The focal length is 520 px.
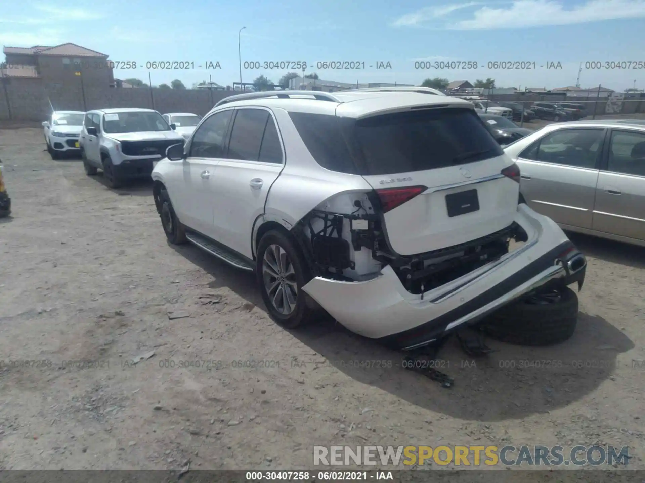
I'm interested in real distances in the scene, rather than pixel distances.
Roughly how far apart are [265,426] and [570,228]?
4690 mm

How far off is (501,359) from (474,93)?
96.9 ft

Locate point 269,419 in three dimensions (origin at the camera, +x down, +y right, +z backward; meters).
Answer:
(1.11, -0.33, -3.21)

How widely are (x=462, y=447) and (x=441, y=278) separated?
1305mm

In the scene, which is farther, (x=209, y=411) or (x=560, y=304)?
(x=560, y=304)

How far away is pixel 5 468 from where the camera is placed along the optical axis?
9.34 feet

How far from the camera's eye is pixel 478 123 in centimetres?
420

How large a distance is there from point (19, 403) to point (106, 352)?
29.4 inches

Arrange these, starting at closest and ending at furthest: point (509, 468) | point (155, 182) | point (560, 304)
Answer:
point (509, 468), point (560, 304), point (155, 182)

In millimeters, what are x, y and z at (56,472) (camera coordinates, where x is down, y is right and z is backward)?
(1260, -1447, -2809)

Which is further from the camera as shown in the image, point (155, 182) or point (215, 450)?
point (155, 182)

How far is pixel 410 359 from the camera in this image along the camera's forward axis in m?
3.75

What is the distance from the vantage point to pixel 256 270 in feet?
15.0

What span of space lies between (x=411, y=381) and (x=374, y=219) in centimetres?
116

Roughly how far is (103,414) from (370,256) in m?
2.02

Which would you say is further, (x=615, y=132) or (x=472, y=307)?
(x=615, y=132)

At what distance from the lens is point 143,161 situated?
1148 centimetres

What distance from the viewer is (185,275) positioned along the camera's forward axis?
5.77 meters

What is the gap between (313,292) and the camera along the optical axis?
3807 mm

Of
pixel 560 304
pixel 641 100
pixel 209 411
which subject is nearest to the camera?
pixel 209 411

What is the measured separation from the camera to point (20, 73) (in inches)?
1843

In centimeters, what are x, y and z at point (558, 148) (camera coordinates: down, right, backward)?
(-115, 291, -637)

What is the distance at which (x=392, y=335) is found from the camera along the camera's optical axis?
3.61 meters
